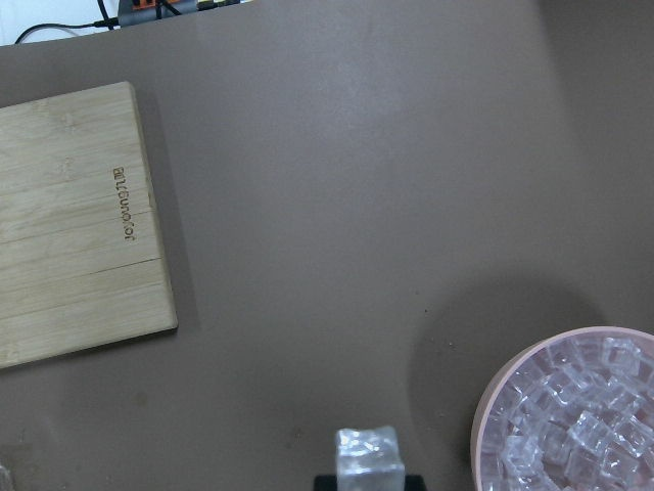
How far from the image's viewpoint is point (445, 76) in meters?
0.470

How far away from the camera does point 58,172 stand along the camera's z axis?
0.439 m

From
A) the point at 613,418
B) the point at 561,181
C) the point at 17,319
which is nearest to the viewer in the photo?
the point at 613,418

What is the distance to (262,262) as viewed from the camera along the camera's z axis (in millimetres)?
444

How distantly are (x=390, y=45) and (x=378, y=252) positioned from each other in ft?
0.688

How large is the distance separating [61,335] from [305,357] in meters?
0.217

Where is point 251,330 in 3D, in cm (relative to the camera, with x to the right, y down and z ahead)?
(-7.0, 8.0, 43.5)

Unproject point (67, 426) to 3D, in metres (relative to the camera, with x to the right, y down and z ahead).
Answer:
(-0.233, 0.163, 0.423)

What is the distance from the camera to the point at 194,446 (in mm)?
421

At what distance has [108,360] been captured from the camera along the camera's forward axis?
0.431 m

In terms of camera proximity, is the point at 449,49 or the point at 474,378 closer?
the point at 474,378

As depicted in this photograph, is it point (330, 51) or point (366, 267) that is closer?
point (366, 267)

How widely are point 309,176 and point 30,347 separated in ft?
0.964

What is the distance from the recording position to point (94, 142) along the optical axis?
0.443 meters

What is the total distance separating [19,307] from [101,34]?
0.277m

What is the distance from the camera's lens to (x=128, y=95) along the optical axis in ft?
1.476

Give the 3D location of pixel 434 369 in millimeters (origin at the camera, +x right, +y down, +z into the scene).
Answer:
(97, 114, 430)

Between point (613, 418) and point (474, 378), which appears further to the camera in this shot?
point (474, 378)

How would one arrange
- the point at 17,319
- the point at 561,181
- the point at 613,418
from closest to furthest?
the point at 613,418 < the point at 17,319 < the point at 561,181

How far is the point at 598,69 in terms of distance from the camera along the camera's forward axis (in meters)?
0.472

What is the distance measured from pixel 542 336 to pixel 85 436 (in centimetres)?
42.3

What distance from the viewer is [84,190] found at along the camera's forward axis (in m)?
0.437

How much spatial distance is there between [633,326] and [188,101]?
0.474 metres
